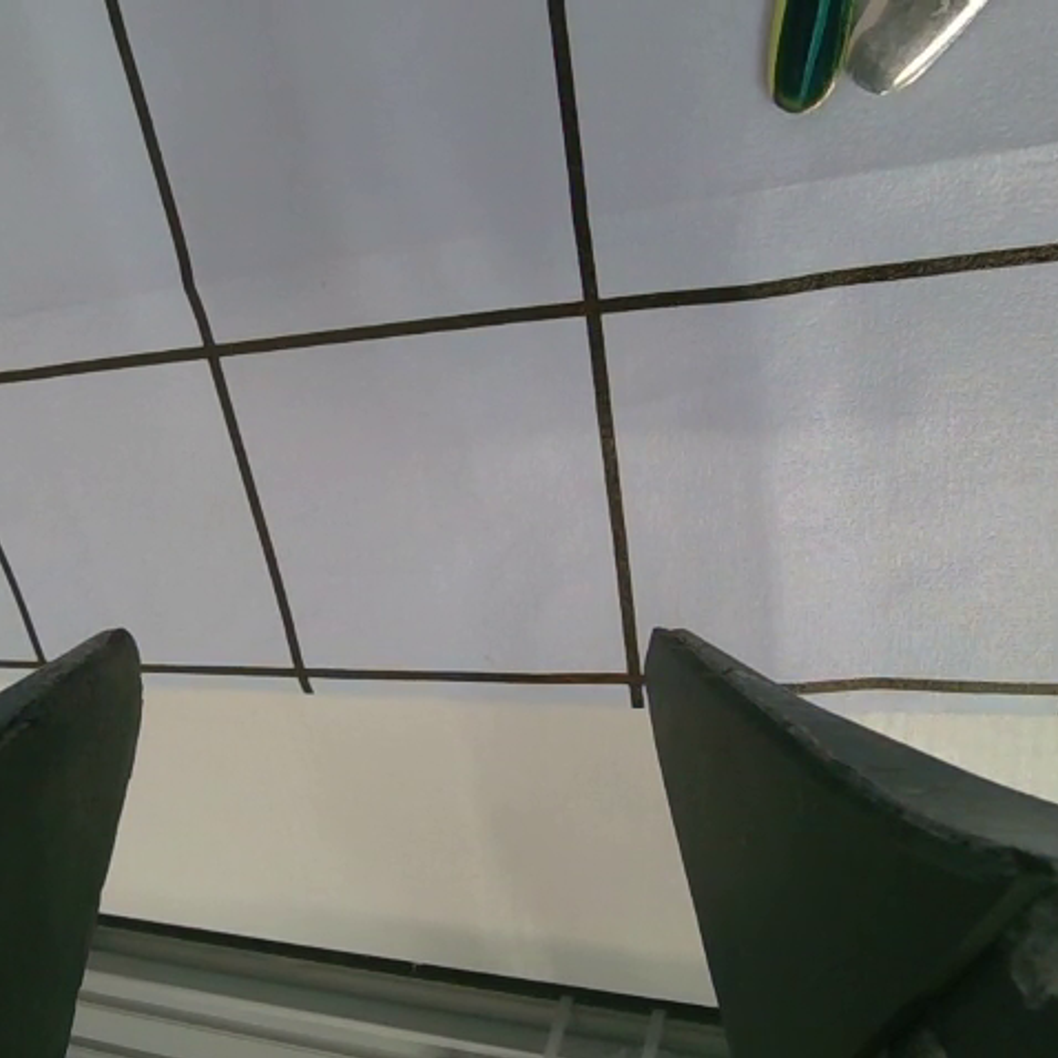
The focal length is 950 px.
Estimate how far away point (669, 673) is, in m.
0.14
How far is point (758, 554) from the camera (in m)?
0.19
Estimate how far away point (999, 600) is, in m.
0.18
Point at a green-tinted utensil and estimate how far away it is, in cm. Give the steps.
Location: (817, 65)
Edges: (769, 56), (842, 56)
Span in pixels = 842 - 769 = 73 px
True span ≈ 1.1 cm
Depth = focal length · true span / span in pixels = 950 · 1.1 / 73 = 14.3 cm
